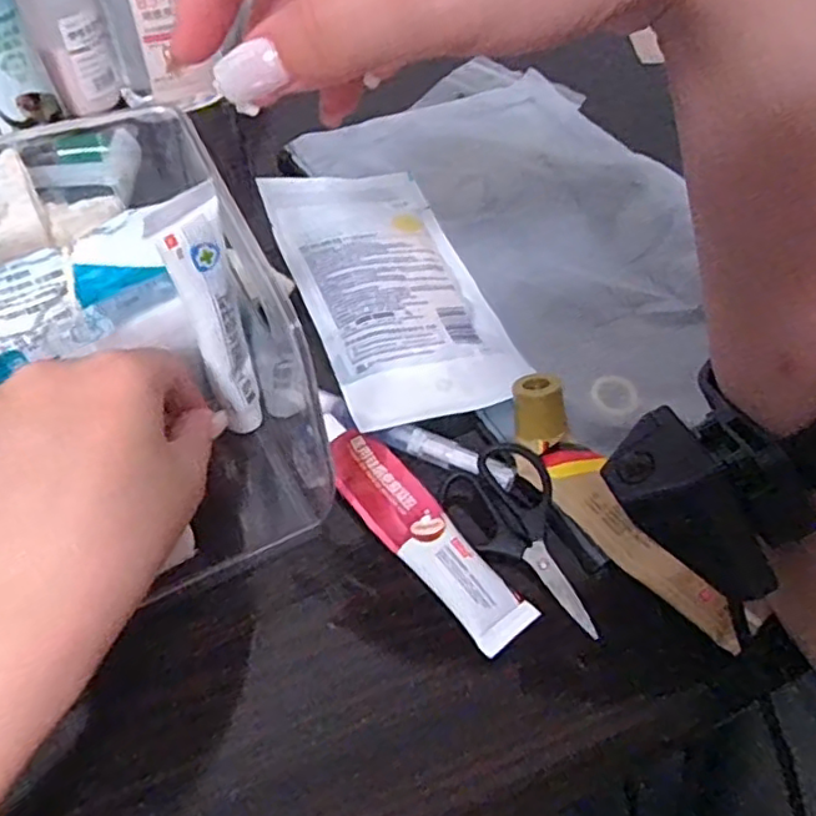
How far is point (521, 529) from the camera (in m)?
0.295
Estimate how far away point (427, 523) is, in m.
0.297
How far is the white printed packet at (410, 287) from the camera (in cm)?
38.0
